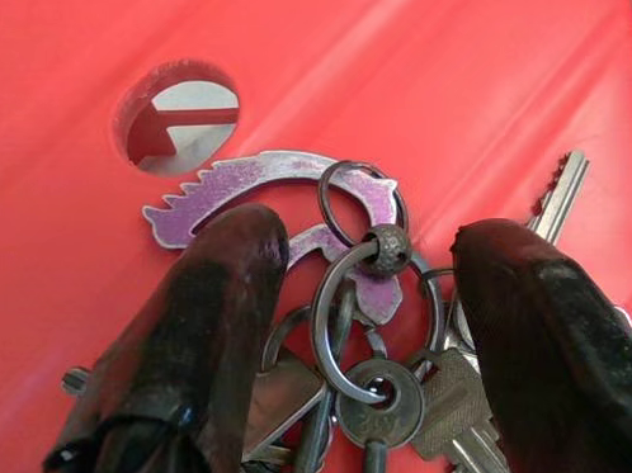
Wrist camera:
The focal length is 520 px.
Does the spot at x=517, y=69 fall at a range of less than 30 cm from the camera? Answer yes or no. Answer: Yes
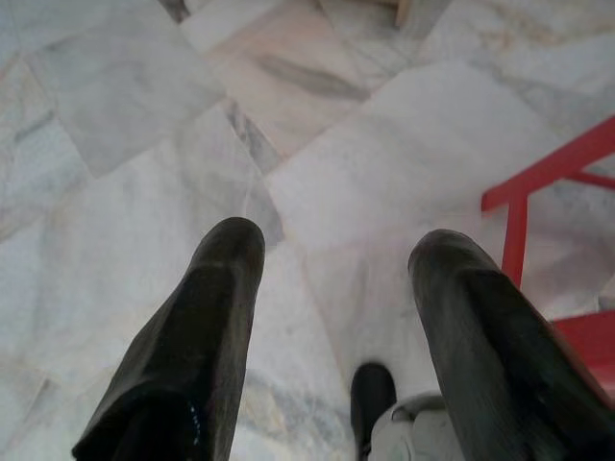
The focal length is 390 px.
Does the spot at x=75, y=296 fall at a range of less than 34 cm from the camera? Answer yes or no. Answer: No
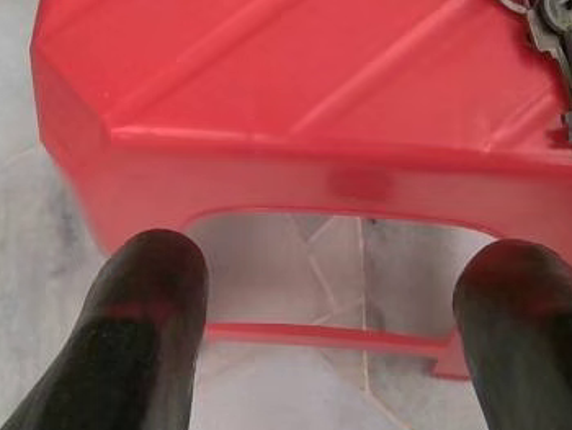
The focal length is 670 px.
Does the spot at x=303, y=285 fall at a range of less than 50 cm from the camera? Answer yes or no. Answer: No
